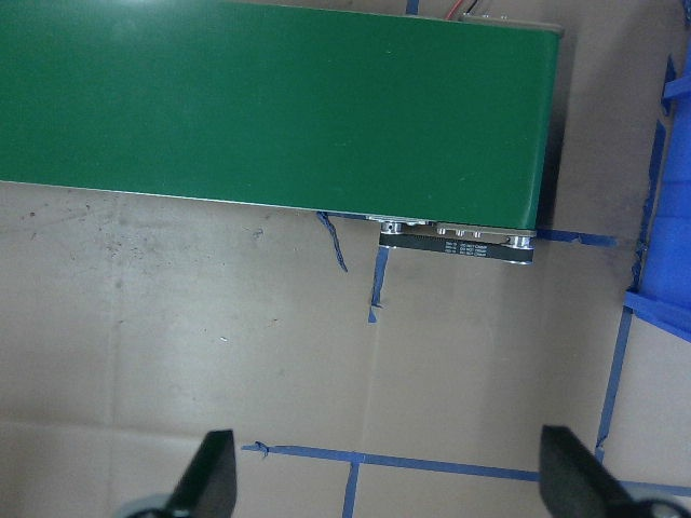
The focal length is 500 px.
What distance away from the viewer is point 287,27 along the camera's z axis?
38.1 centimetres

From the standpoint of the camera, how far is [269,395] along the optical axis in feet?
1.61

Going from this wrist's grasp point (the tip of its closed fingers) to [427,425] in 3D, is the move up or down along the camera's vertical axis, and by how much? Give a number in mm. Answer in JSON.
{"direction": "down", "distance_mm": 106}

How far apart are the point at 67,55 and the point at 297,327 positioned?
11.64 inches

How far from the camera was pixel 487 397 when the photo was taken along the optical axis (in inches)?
19.25

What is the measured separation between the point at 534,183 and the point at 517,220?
0.104 ft

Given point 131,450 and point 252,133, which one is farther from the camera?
point 131,450

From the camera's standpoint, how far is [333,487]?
1.649 feet

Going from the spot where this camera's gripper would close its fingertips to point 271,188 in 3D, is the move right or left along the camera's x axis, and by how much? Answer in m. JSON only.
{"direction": "left", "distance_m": 0.072}

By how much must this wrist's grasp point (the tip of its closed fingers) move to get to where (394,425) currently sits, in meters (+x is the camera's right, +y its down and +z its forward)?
(0.034, 0.106, 0.334)

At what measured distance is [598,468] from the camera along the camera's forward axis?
119 mm

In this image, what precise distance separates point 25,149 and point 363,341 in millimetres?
329

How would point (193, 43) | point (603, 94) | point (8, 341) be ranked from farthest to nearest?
point (8, 341) → point (603, 94) → point (193, 43)

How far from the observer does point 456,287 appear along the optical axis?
476 millimetres

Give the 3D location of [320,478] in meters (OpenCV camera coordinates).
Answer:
(-0.028, 0.220, 0.502)

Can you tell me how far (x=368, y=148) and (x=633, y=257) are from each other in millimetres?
277

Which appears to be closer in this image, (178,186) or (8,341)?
(178,186)

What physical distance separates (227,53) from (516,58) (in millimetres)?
220

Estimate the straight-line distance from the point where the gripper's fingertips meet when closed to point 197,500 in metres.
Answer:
0.07

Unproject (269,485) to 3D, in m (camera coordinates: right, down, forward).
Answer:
(-0.079, 0.227, 0.503)

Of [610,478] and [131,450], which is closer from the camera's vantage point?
[610,478]

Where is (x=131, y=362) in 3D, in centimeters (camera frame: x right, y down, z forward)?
(-21.1, 10.0, 48.9)

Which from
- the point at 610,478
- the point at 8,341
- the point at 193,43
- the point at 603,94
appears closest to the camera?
the point at 610,478

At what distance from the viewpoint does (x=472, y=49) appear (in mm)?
380

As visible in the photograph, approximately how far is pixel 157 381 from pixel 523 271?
368mm

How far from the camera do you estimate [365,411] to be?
492 millimetres

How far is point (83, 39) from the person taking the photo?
385mm
